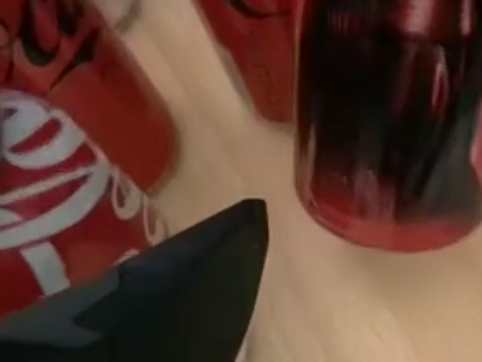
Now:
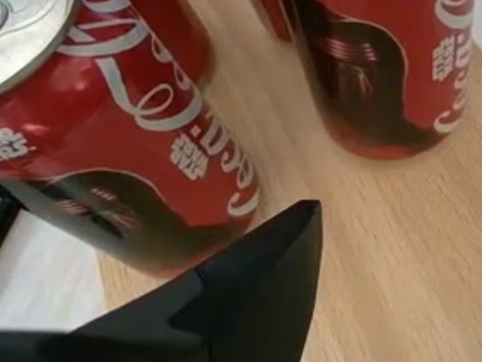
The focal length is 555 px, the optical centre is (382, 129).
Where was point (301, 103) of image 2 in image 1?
[293, 206]
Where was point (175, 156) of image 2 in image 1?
hidden
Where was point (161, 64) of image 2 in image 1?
[127, 215]
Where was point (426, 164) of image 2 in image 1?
[456, 289]
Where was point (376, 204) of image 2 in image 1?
[397, 344]
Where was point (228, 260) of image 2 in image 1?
on the gripper
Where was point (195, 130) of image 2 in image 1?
hidden
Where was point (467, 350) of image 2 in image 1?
out of view
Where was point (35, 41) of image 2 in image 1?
out of view
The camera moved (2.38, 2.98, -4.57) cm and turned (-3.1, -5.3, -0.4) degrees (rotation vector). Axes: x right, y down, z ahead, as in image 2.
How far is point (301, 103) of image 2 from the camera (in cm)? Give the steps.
Match in image 1: (293, 206)
Lens distortion: small
Corrected for the turn = (293, 206) rotated by (3.1, 5.3, 0.4) degrees = (345, 174)
Disparity in y = 174 - 103 = 71 px
Pixels from centre = 174 - 129 = 45 px
Depth = (focal length · move down - pixels from centre · move ahead) / disparity = (555 · 2.98 - 45 · (-4.57)) / 71 = (1653.9 - (-205.65)) / 71 = 1859.55 / 71 = 26.2 cm
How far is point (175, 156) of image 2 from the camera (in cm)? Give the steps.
Match in image 1: hidden, so can't triangulate
Depth by eye ≈ 17.0 cm
